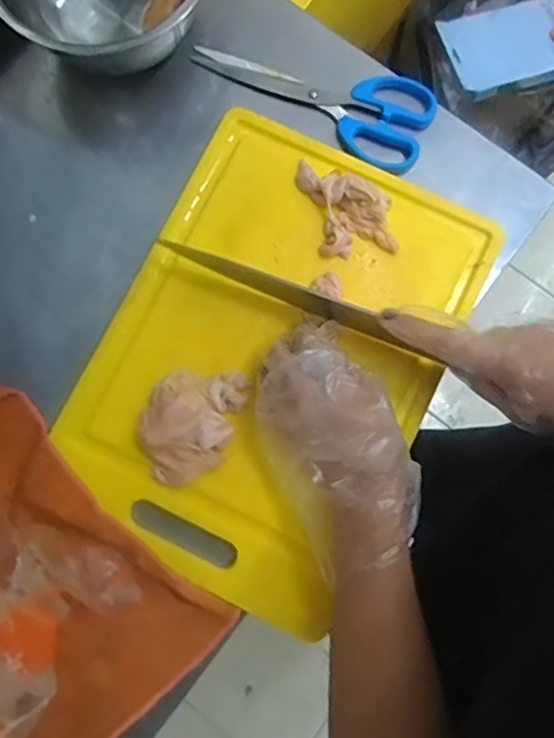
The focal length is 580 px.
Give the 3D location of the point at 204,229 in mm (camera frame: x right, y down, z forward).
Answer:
(-57, -110, 454)

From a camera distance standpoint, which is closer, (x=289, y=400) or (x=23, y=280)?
(x=289, y=400)

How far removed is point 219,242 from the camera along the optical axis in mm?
452

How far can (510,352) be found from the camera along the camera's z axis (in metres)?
0.36

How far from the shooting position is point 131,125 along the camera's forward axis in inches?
19.06

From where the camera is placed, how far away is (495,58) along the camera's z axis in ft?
2.45

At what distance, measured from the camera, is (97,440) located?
42.7cm

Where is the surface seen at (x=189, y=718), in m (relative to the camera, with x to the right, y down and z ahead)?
(-0.177, 0.707, 1.162)

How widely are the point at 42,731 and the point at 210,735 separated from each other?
36.04 inches

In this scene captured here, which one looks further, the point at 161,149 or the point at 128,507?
the point at 161,149

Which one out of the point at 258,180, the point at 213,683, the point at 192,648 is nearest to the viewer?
the point at 192,648

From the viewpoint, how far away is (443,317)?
0.38 meters

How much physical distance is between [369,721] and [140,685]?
7.36 inches

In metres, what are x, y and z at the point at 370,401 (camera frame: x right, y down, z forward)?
(0.061, 0.021, 0.376)

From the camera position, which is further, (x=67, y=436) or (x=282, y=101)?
(x=282, y=101)

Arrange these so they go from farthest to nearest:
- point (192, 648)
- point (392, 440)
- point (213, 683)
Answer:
point (213, 683) > point (192, 648) > point (392, 440)

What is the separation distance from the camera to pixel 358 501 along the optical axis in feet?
1.22

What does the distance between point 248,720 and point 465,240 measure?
1.11 m

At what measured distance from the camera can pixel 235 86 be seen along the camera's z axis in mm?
485

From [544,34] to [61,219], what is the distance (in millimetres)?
668

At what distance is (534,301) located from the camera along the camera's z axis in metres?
1.29

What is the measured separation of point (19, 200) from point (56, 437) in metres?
0.20

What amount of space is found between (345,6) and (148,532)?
35.64 inches
